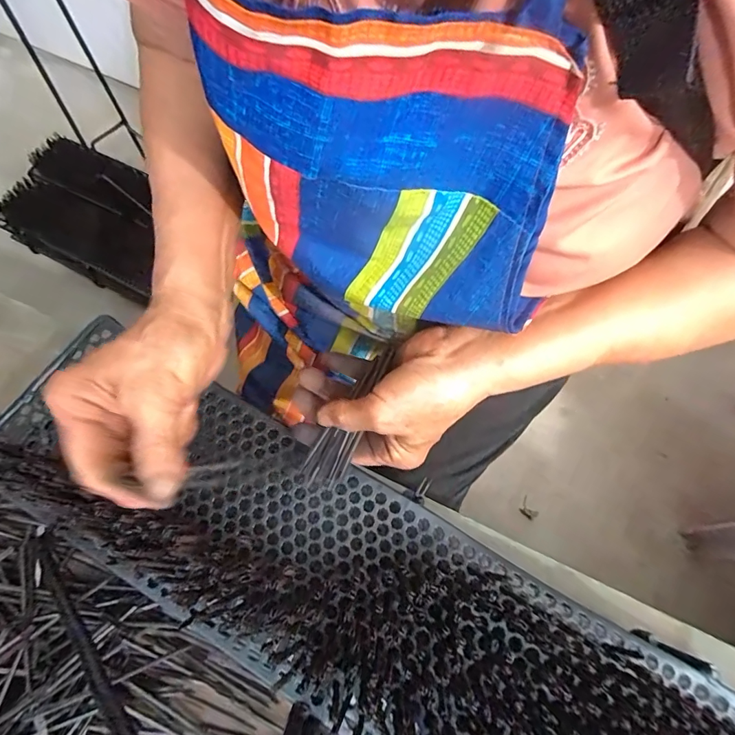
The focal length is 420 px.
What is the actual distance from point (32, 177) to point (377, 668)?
1391mm

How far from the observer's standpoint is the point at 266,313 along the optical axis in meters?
0.419

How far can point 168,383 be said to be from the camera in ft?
0.724

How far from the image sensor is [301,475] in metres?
0.309

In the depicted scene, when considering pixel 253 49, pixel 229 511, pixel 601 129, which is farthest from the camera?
pixel 229 511

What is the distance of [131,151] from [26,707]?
1.330 meters

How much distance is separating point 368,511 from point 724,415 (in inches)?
41.18

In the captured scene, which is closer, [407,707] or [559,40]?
[559,40]

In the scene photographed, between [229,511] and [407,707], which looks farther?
[229,511]

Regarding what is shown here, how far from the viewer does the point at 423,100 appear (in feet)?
0.542

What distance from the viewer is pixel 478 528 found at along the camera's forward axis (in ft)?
1.233

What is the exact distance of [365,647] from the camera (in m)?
0.270

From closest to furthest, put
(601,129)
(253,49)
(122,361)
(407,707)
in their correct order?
(253,49)
(601,129)
(122,361)
(407,707)

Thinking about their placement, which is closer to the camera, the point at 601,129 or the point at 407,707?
the point at 601,129

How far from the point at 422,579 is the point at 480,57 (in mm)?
291

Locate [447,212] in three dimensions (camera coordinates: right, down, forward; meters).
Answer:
(0.042, -0.080, 0.219)

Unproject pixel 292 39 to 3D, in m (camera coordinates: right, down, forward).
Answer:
(-0.024, -0.107, 0.137)

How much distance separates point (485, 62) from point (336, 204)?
0.092m

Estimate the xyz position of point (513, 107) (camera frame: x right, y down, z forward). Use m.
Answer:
(0.058, -0.104, 0.169)

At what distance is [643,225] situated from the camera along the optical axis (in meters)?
0.233

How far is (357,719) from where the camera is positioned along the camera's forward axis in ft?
0.842

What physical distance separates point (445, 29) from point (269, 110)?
70 millimetres

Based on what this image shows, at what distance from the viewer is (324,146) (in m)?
0.175
